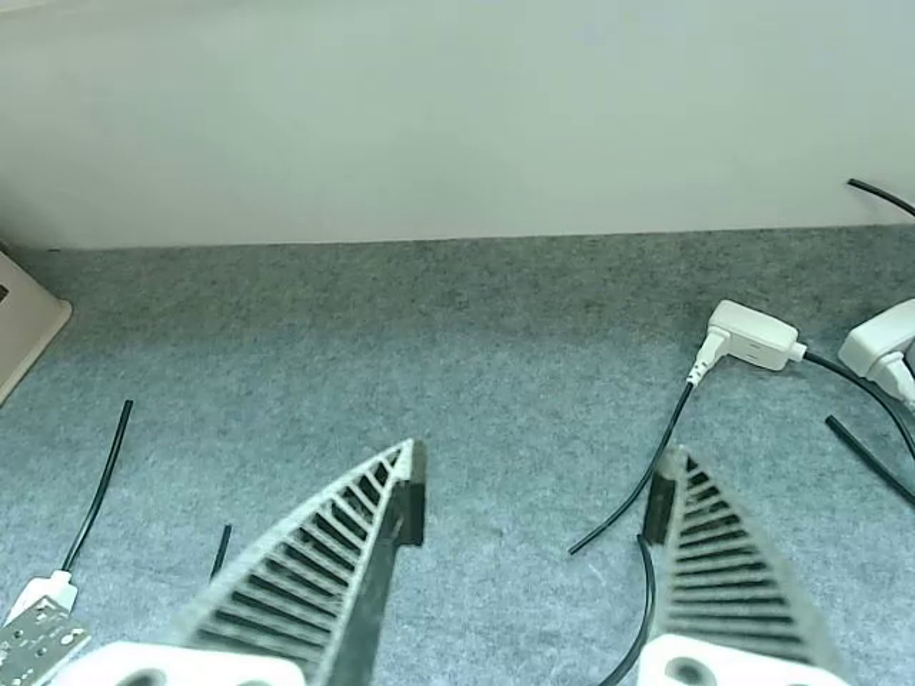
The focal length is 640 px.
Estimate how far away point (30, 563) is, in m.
0.452
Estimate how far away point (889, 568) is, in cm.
32.5
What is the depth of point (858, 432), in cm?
36.6
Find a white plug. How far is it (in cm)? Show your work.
Pixel: (59, 589)
Edges: (15, 601), (75, 588)
Size in pixels = √((75 - 15)² + (601 - 588)²) = 61 px
Physical size ≈ 4.0 cm
Distance = focal length · physical size / size in pixels = 640 · 4.0 / 61 = 42.0 cm
